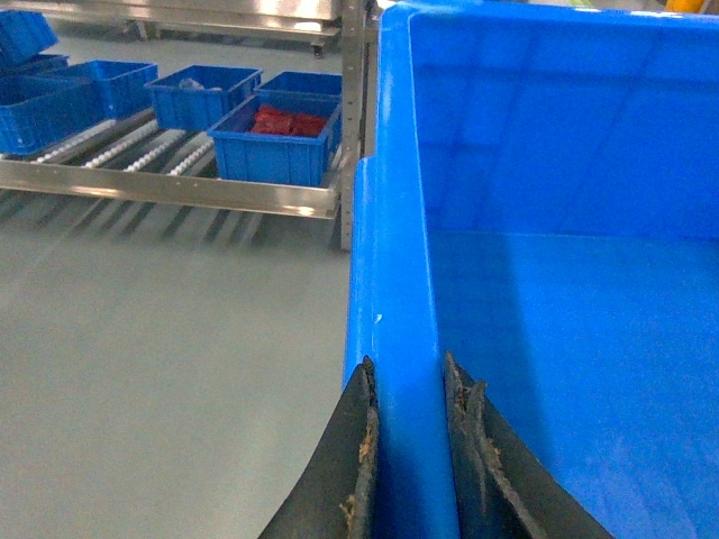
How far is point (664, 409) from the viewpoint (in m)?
0.27

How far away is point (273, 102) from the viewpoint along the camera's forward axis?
1650 millimetres

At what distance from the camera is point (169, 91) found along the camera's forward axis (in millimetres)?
1684

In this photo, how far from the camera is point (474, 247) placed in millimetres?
332

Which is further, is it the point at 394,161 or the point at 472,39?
the point at 472,39

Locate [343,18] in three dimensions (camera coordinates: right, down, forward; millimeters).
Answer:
(-74, -688, 1185)

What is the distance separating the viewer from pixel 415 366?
9.7 cm

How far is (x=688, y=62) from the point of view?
9.16 inches

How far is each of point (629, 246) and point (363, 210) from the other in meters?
0.26

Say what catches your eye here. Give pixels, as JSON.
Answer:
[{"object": "metal shelf", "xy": [170, 185]}]

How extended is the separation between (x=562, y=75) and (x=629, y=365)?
0.18m

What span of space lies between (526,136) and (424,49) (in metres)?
0.09

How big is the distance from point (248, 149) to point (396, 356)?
131.6 centimetres

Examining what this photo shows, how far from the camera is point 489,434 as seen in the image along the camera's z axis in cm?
7.4

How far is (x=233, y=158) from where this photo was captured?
1.32 meters

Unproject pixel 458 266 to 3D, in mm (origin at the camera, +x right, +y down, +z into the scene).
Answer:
(62, -9, 321)

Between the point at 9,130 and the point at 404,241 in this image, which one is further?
the point at 9,130

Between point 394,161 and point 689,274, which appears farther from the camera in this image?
point 689,274
